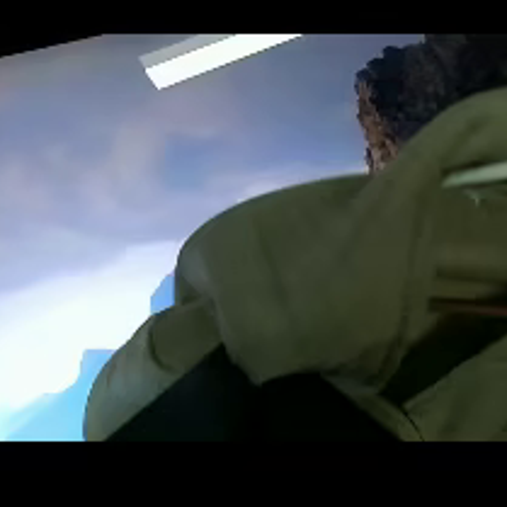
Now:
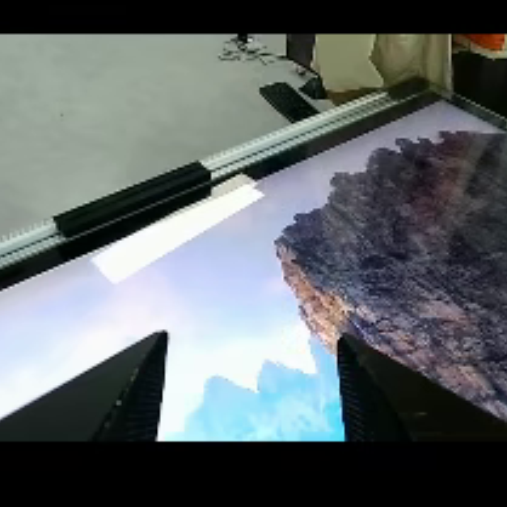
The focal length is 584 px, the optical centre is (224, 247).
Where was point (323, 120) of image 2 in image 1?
out of view
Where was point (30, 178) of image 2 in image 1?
out of view
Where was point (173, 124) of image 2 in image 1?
out of view
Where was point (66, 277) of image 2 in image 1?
[112, 48]
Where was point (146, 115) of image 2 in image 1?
out of view
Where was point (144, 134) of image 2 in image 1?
out of view
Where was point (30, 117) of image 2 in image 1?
out of view
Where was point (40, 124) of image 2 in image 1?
out of view
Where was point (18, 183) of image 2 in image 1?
out of view
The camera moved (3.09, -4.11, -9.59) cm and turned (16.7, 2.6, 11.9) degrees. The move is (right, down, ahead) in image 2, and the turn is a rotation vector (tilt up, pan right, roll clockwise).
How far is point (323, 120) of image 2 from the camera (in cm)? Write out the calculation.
Same point in image 1: out of view, so can't triangulate
Estimated depth ≈ 119.4 cm
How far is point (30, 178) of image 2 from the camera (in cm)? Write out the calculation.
Same point in image 1: out of view, so can't triangulate
Estimated depth ≈ 216.7 cm
